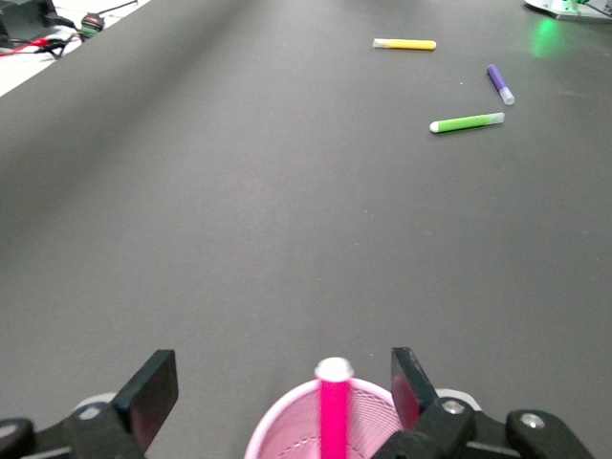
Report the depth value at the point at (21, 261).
Its depth is about 33.1 centimetres.
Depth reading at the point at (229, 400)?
Roughly 26.6 centimetres.
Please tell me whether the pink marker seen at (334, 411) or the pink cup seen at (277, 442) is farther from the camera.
It's the pink cup.
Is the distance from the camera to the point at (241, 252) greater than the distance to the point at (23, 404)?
Yes.
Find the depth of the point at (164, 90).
Around 55.8 centimetres.
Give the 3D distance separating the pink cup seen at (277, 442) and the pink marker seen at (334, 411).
They're about 6.6 centimetres apart.
